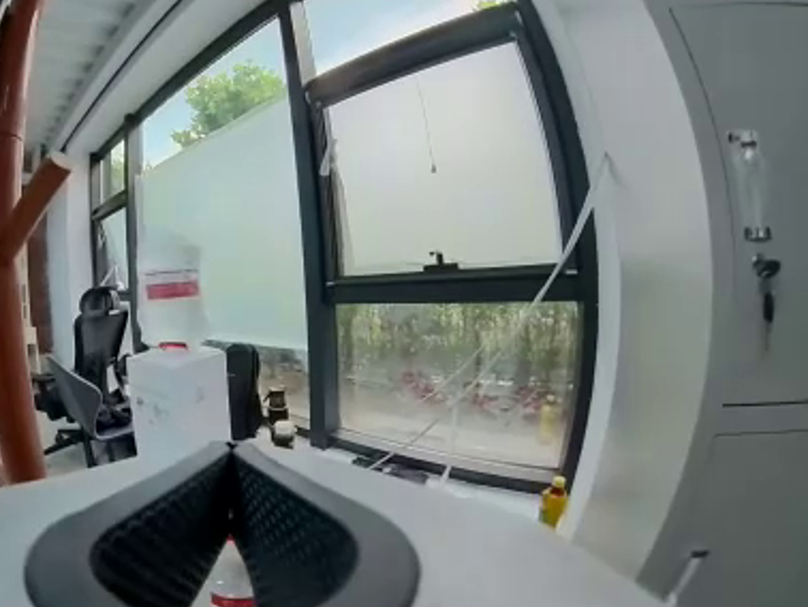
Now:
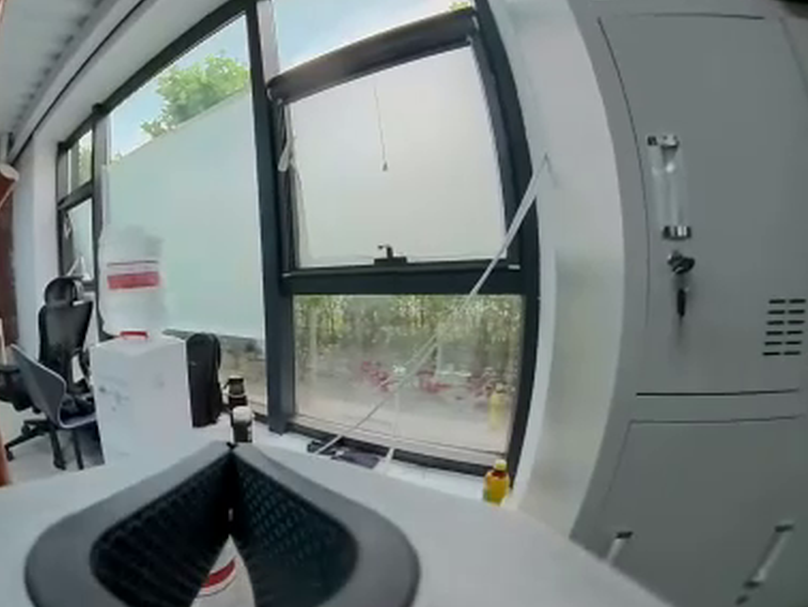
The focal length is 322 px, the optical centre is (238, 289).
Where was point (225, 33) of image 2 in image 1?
[256, 38]
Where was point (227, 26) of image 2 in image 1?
[259, 31]
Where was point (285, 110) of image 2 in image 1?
[324, 112]
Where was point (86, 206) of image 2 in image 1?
[120, 215]
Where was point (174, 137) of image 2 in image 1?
[206, 146]
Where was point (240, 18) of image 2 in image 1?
[272, 22]
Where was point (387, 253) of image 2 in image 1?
[438, 259]
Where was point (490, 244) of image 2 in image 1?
[545, 248]
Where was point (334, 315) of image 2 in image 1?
[372, 324]
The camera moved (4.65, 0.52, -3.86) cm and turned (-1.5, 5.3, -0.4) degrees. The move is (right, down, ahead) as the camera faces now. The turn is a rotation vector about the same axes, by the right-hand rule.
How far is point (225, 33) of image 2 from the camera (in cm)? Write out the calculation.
Same point in image 1: (256, 38)
Lens distortion: too large to triangulate
Depth by eye ≈ 147.7 cm
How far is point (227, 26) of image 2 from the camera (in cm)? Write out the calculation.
Same point in image 1: (259, 31)
Lens distortion: too large to triangulate
Depth by eye ≈ 146.1 cm
